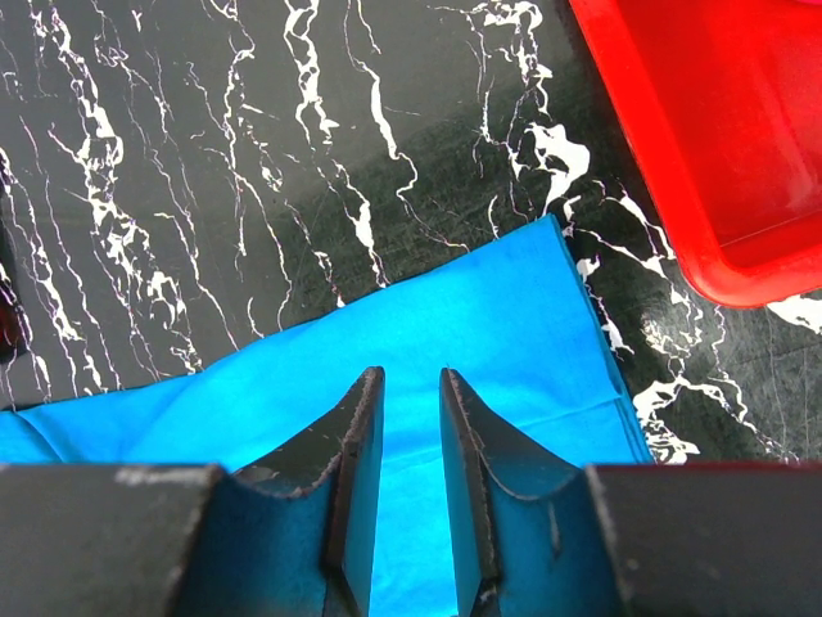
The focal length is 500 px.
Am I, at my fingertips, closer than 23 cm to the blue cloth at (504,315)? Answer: Yes.
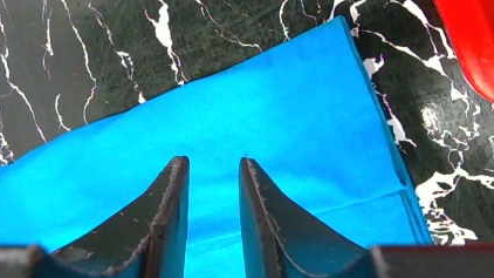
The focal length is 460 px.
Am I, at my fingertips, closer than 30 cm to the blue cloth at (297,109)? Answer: Yes.
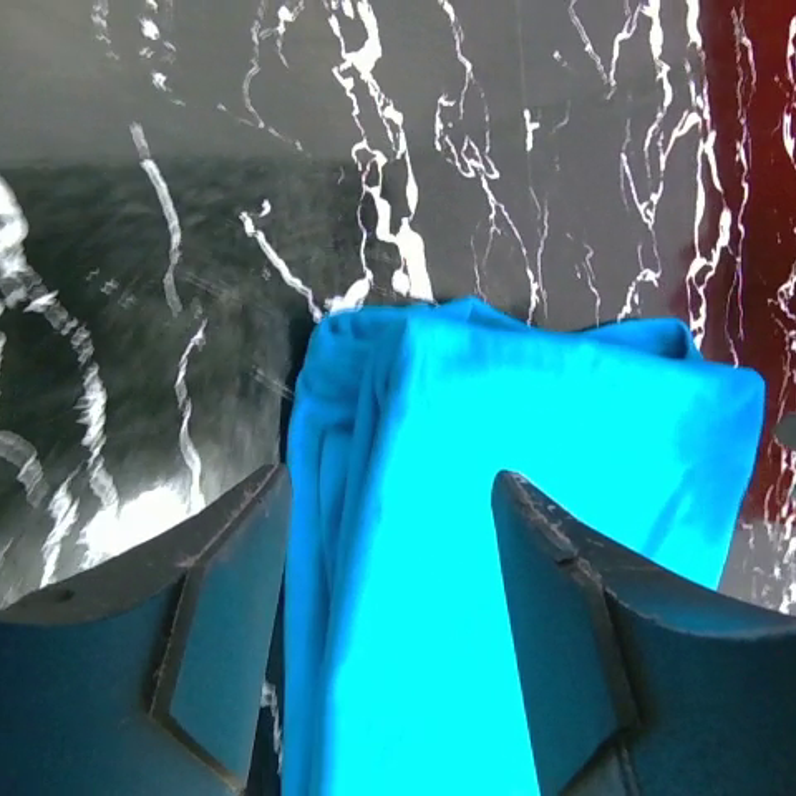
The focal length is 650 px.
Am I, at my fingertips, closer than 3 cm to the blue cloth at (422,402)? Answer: No.
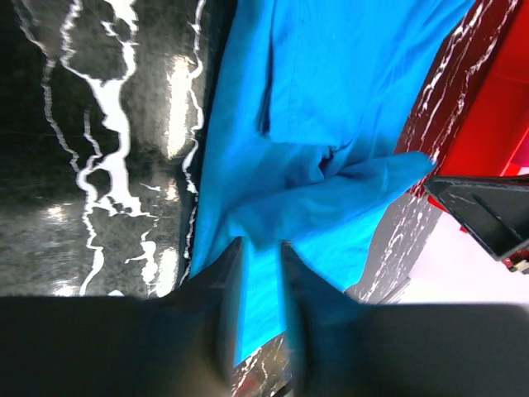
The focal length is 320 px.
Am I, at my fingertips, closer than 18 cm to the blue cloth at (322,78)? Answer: Yes.
